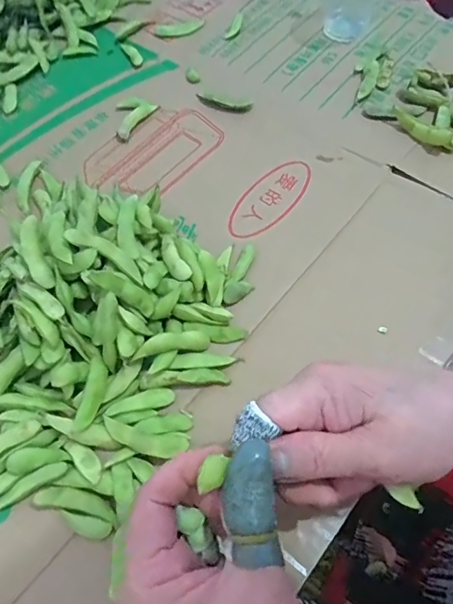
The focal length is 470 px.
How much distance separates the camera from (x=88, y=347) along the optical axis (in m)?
0.304

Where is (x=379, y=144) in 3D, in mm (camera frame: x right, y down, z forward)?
(135, -139, 412)

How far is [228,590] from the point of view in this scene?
0.183 m

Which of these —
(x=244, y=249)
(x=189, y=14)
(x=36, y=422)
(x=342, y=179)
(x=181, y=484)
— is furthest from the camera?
(x=189, y=14)

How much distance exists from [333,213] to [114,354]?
0.210 meters

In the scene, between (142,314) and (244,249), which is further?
(244,249)

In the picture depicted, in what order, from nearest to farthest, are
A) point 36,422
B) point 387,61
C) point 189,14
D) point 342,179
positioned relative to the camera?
point 36,422, point 342,179, point 387,61, point 189,14

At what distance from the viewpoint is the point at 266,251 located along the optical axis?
367 millimetres

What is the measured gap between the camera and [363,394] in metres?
0.216

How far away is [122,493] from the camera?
0.272 m

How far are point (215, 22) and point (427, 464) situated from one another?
0.480 metres

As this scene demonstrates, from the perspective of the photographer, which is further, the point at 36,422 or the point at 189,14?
the point at 189,14

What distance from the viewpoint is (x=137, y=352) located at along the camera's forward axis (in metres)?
0.301

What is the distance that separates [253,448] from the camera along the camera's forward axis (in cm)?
21.1

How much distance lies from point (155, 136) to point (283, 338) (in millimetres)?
233

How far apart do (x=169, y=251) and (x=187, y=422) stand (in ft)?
0.398

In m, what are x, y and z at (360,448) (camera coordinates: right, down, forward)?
(0.060, 0.065, 0.208)

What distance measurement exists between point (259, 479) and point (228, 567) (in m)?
0.036

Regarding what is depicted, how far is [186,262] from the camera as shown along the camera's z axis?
33.0 cm

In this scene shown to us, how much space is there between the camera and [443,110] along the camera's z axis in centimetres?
41.1

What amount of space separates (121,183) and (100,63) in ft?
0.553

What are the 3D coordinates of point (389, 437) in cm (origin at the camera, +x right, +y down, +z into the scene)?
(7.3, 6.0, 20.7)

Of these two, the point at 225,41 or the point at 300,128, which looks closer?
the point at 300,128
